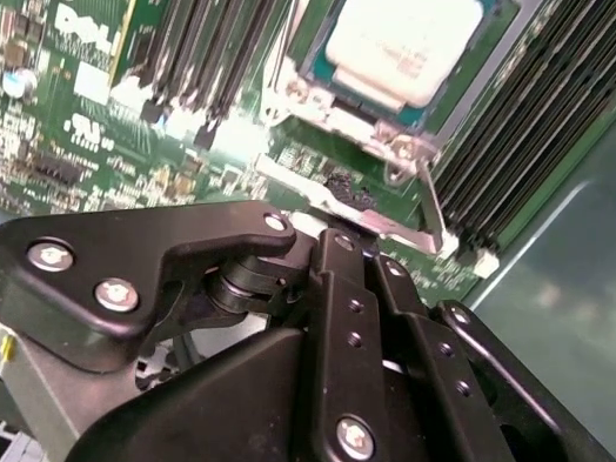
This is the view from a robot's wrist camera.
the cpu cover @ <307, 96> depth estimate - 17 centimeters
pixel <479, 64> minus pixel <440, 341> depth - 8 centimeters
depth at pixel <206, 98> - 18 centimeters
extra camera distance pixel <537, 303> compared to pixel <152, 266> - 10 centimeters
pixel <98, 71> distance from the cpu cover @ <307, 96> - 8 centimeters
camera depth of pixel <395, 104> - 17 centimeters
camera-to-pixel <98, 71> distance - 18 centimeters
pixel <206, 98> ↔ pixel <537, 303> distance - 15 centimeters
